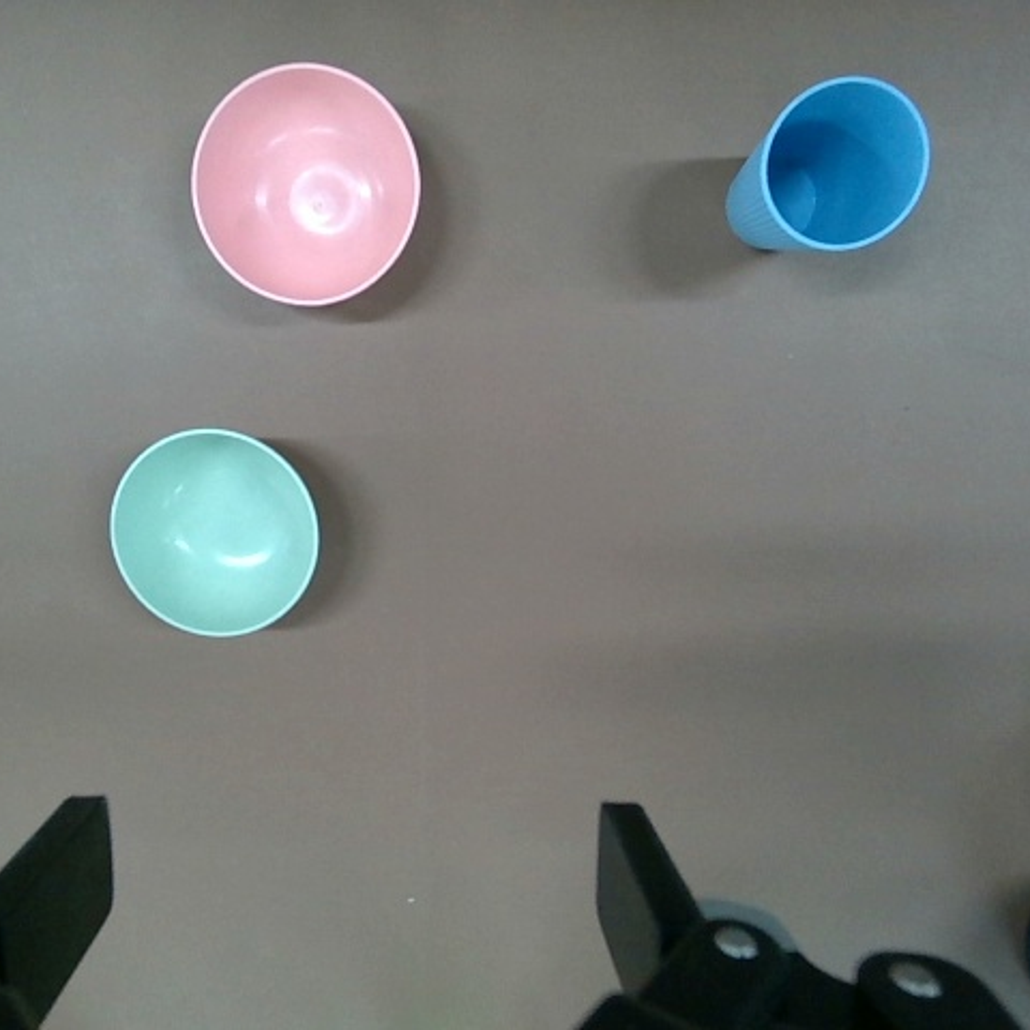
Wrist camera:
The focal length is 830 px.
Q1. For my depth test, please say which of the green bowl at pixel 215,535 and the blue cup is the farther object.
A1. The green bowl

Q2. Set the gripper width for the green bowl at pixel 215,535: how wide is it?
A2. Approx. 13.8cm

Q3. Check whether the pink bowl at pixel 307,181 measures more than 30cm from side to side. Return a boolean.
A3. False

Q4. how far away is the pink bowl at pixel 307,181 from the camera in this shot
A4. Approx. 52.4cm

